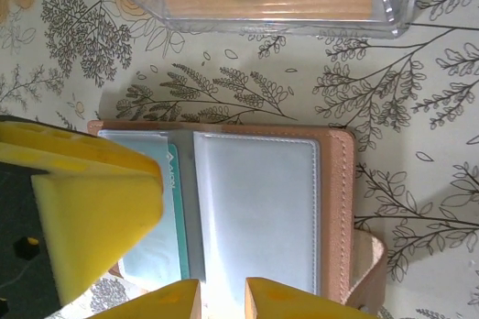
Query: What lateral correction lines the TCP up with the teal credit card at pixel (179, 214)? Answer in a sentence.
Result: For the fingers to line up with the teal credit card at pixel (179, 214), the hand should shift 2.1 cm to the left.
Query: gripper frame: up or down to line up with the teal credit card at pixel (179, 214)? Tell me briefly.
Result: It's down.
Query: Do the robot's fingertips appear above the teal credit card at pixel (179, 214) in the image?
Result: No.
